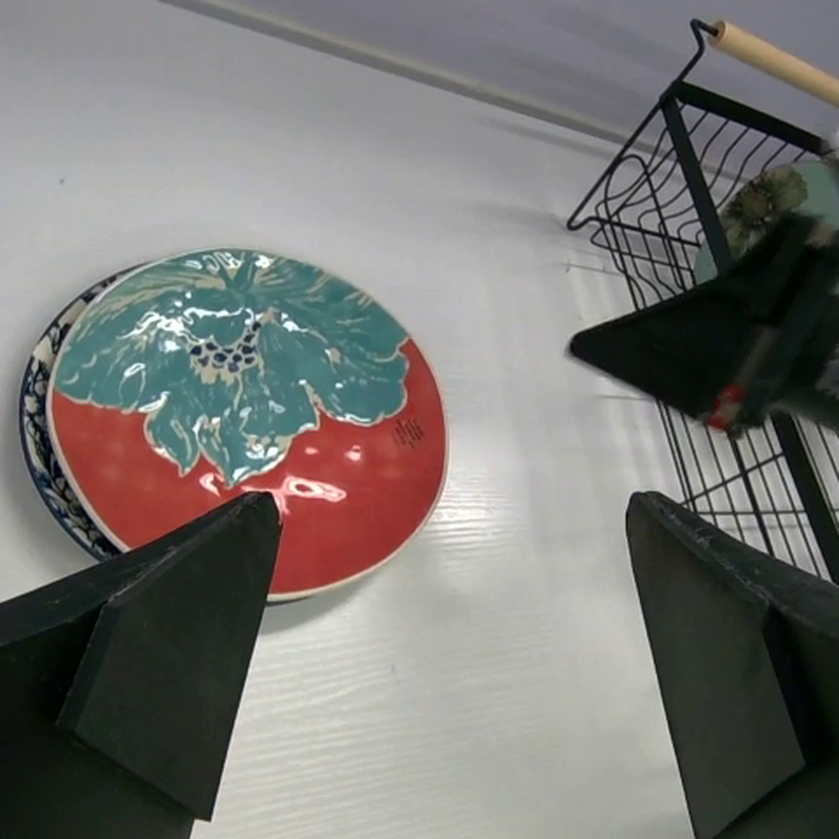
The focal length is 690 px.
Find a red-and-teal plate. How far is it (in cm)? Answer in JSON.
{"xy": [245, 411], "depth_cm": 37.4}
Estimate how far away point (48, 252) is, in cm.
37.6
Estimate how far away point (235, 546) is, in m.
0.122
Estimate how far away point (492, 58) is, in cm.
65.4
